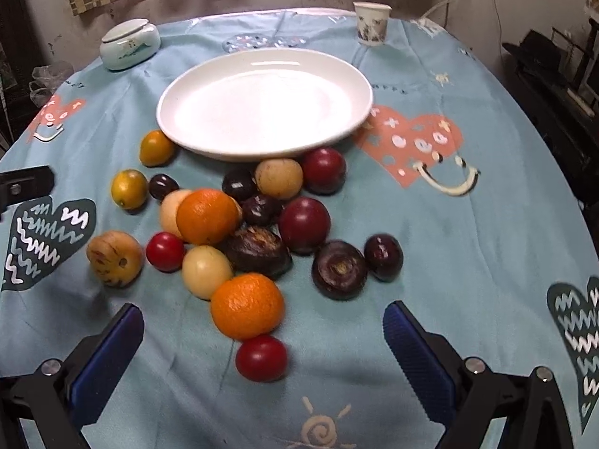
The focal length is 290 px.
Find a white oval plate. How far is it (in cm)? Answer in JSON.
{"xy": [263, 102], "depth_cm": 34.0}
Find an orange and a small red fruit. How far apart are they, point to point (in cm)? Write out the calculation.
Orange: pixel (248, 306), depth ≈ 16.5 cm
Small red fruit: pixel (263, 355), depth ≈ 15.8 cm
Gap in the image plane ≈ 3.1 cm
Depth gap = 16.5 - 15.8 = 0.7 cm
Total distance = sqrt(gap in the image plane^2 + depth gap^2) = sqrt(3.1^2 + 0.7^2) = 3.2 cm
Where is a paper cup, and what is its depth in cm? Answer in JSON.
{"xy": [371, 15], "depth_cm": 39.8}
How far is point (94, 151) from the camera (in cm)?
33.2
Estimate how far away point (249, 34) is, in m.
0.510
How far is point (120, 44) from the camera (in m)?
0.447
